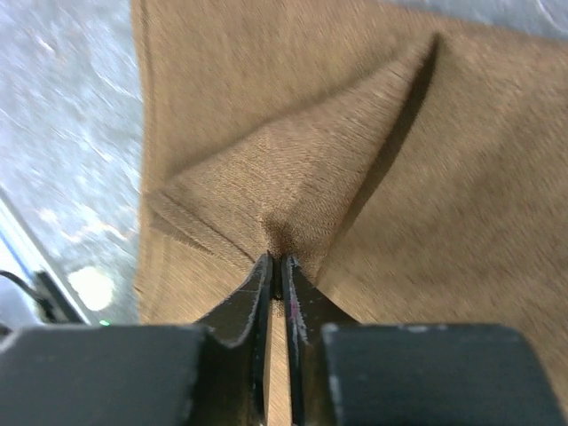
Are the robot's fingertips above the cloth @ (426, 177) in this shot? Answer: no
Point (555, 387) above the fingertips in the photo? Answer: no
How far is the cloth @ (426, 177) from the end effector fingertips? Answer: 6.8 centimeters
